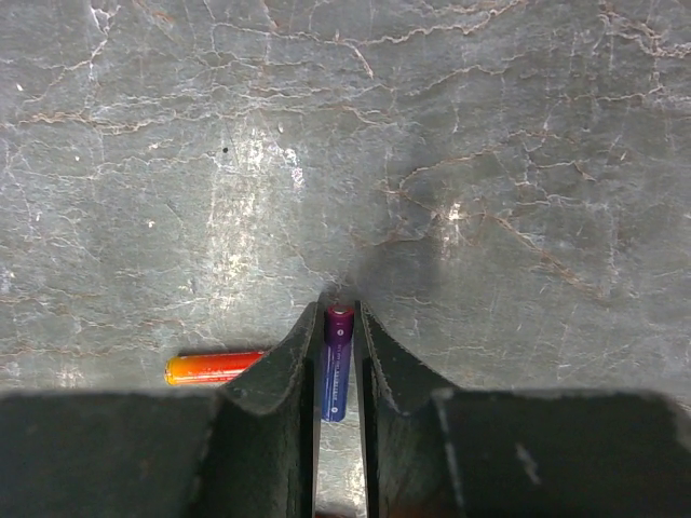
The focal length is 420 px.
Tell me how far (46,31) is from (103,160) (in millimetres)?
44

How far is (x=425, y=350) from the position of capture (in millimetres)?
154

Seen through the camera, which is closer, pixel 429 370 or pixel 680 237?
pixel 429 370

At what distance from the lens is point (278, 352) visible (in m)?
0.10

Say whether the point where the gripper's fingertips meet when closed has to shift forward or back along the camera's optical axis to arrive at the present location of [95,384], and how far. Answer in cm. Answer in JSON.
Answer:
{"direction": "forward", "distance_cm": 2.3}

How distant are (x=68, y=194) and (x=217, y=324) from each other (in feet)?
0.23

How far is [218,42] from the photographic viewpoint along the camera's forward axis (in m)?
0.13

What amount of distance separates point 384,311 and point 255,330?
49mm

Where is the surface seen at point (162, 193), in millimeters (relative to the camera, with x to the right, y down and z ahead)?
(-64, -23, 149)

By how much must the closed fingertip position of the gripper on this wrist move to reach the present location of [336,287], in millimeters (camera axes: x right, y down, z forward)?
(0, -8, 2)

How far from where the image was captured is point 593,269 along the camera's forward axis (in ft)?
0.46

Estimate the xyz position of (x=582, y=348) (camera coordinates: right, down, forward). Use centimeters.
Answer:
(8.4, 3.1, 14.8)

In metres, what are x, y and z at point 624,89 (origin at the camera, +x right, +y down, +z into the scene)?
(0.085, -0.051, 0.126)

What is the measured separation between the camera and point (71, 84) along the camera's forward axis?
142mm

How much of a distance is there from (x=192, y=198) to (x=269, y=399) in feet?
0.33

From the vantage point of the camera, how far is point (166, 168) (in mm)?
146

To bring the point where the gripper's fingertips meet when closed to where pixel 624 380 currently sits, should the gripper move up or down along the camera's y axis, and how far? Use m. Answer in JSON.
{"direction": "down", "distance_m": 0.025}

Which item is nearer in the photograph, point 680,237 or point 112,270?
point 680,237

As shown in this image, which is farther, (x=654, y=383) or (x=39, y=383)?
(x=39, y=383)

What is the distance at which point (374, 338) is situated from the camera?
4.21 inches

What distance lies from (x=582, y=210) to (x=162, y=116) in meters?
0.14

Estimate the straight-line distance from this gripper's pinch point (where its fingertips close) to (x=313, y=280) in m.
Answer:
0.01

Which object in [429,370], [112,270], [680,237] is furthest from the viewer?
[112,270]

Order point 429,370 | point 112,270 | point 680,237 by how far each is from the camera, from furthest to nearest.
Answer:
point 112,270, point 680,237, point 429,370

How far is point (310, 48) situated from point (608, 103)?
9.3 centimetres

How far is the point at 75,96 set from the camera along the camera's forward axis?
0.14 m

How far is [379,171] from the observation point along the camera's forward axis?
0.14 m
